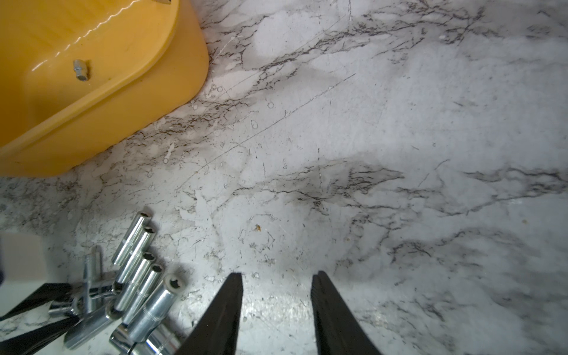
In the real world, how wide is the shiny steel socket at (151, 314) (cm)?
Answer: 1.9 centimeters
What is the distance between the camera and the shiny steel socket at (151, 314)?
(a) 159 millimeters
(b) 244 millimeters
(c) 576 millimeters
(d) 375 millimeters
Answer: (a)
